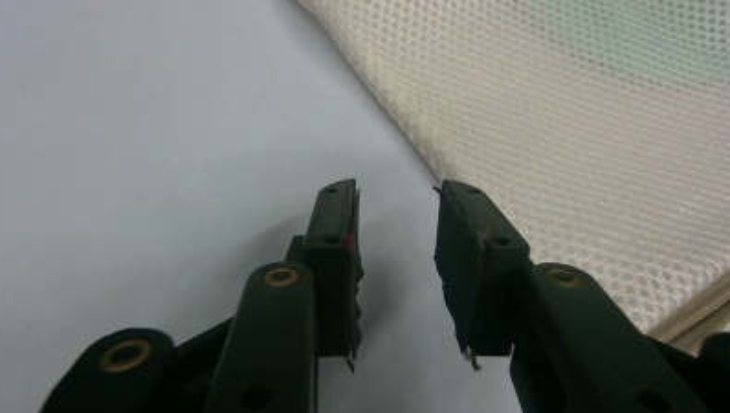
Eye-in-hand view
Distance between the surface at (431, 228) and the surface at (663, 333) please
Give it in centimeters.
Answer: 8 cm
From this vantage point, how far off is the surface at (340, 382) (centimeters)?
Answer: 11 cm
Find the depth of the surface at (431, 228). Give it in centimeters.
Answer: 13 cm
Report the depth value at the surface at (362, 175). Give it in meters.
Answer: 0.14 m
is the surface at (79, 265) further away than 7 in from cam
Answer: No
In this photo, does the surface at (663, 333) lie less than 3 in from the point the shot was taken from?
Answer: No
